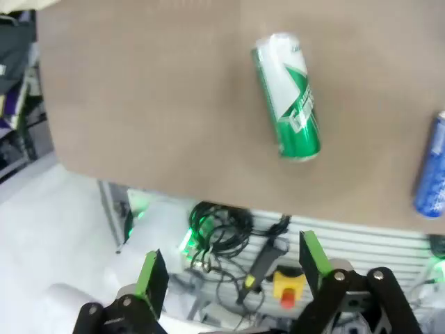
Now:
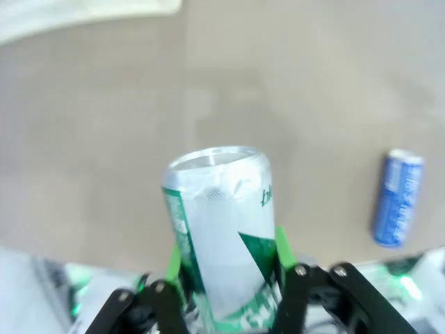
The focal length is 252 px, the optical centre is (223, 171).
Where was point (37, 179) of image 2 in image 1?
[104, 110]
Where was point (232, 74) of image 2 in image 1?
[282, 20]
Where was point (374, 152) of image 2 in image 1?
[424, 114]
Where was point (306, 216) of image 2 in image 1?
[348, 166]
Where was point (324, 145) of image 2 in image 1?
[371, 97]
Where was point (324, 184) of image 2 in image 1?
[369, 137]
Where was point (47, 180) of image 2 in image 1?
[113, 111]
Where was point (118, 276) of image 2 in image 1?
[173, 205]
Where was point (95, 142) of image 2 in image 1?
[156, 78]
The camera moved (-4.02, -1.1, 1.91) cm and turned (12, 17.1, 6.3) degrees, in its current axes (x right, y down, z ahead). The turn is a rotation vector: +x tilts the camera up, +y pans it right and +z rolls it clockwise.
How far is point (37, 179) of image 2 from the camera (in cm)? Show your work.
Same point in image 1: (104, 110)
Lens distortion: too large to triangulate
Depth: about 29.8 cm
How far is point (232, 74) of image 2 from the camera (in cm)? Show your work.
Same point in image 1: (282, 20)
Lens distortion: too large to triangulate
Depth: about 27.1 cm
